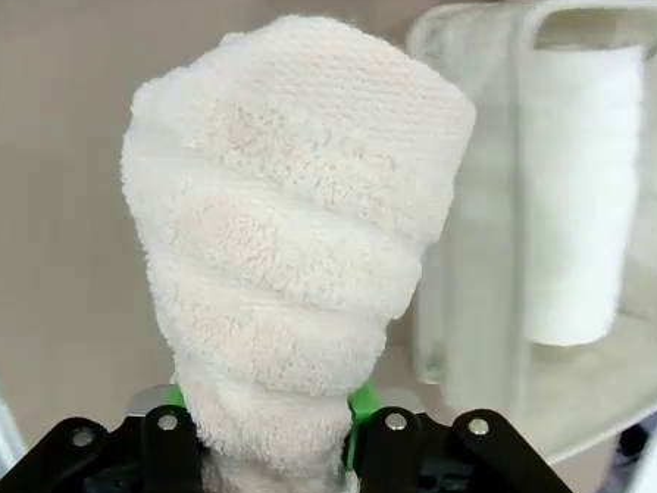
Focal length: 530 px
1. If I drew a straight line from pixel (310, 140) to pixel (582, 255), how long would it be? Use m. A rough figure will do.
0.28
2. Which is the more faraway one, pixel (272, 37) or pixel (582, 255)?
pixel (582, 255)
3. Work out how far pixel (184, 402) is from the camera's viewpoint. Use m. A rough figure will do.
0.11
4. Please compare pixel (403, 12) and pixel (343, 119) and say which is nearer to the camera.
pixel (343, 119)
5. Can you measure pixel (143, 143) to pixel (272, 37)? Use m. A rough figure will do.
0.03
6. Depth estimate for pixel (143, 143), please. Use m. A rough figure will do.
0.10
